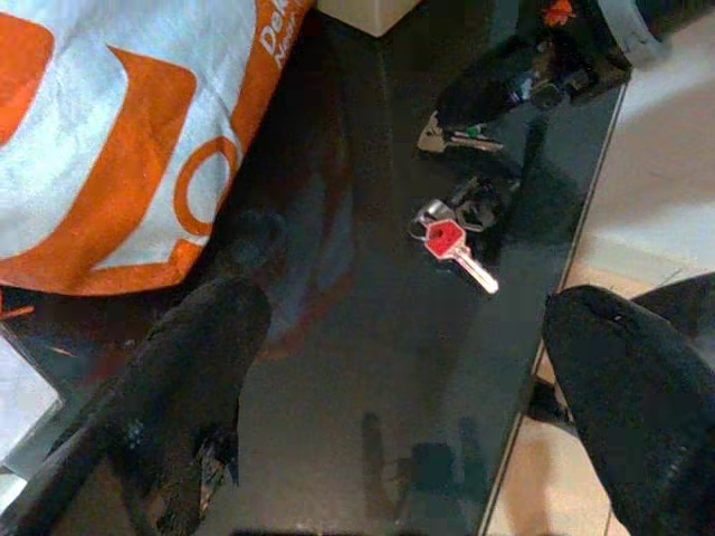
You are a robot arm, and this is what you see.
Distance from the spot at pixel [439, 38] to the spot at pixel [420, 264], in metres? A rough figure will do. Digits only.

0.18

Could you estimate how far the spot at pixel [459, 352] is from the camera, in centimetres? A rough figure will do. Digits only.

25

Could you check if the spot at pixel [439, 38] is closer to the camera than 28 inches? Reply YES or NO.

YES

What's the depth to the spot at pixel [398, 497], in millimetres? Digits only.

230

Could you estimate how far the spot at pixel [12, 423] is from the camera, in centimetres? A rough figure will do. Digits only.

25

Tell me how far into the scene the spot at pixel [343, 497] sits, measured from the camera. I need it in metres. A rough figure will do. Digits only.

0.23

